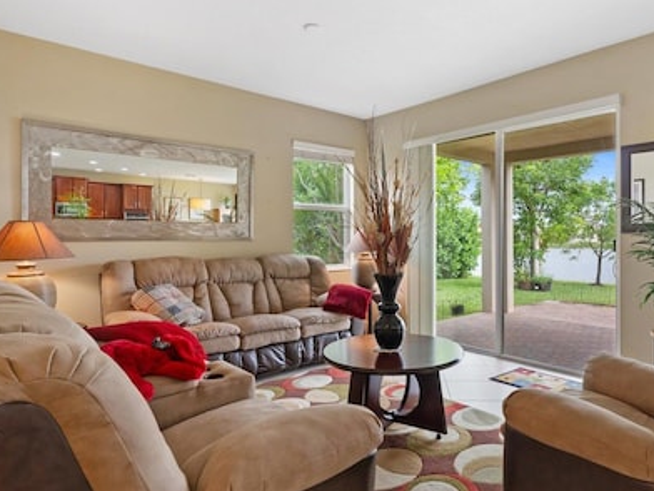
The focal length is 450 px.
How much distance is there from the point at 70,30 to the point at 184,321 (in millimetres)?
2236

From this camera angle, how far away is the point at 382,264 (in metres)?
2.46

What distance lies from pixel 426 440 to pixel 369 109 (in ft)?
12.4

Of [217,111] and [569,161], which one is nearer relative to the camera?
[569,161]

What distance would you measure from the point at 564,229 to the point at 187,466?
3561 mm

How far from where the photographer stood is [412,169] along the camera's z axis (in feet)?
16.3

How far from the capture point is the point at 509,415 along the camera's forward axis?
1389 millimetres

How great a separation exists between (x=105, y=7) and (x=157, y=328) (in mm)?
2176

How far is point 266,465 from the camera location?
1103 millimetres

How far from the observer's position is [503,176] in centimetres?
413

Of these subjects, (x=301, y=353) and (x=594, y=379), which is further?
(x=301, y=353)

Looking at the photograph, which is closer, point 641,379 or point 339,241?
point 641,379

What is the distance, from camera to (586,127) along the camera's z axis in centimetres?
347

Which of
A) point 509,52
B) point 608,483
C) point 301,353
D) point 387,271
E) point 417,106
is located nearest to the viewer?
point 608,483

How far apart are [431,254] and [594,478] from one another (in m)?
3.84

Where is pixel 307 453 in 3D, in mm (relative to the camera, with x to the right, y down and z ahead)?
(-37, 521, 1162)

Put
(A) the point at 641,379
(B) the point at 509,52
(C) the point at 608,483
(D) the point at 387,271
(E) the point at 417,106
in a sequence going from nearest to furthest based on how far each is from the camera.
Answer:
(C) the point at 608,483 → (A) the point at 641,379 → (D) the point at 387,271 → (B) the point at 509,52 → (E) the point at 417,106

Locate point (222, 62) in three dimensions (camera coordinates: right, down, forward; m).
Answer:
(-0.85, -1.56, 3.94)

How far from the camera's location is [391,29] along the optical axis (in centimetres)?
312

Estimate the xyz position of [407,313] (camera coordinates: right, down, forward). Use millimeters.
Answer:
(985, 786, 5184)

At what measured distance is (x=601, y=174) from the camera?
3387 mm

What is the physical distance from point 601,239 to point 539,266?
655 millimetres

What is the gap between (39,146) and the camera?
370 cm
